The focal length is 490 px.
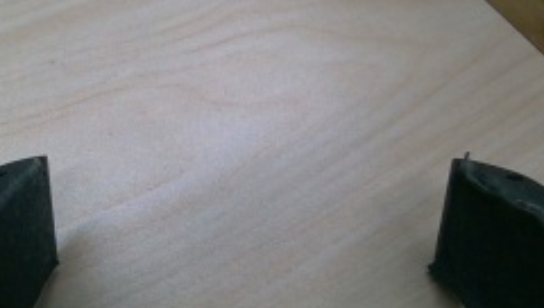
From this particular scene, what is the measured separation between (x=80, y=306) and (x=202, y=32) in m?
0.075

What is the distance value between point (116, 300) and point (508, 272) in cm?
6.8

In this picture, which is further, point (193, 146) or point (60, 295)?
point (193, 146)

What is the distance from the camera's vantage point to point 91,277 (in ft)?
0.310

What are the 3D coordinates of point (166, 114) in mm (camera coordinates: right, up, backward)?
(-25, 9, -115)

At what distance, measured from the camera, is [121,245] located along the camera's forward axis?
0.098 metres

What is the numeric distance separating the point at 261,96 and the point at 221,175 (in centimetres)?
2.4

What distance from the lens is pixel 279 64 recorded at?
127mm

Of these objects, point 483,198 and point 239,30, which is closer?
point 483,198

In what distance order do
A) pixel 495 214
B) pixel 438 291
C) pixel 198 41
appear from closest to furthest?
pixel 495 214, pixel 438 291, pixel 198 41

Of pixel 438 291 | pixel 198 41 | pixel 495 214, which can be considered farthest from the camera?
pixel 198 41

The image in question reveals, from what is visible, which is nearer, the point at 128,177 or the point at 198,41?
the point at 128,177

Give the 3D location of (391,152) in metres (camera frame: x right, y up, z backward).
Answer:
(0.027, 0.000, -0.117)

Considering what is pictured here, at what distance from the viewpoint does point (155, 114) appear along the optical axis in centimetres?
11.5

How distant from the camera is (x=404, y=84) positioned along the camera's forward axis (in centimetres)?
12.8

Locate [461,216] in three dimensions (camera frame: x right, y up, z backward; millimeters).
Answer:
(32, -11, -89)

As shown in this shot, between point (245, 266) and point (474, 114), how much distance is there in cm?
6.8

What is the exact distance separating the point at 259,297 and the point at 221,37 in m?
0.068

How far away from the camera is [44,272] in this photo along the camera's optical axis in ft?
0.288

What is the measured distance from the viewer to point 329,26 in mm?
135

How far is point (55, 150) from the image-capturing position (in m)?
0.107

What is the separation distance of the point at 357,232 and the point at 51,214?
62 millimetres

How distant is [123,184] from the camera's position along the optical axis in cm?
10.5
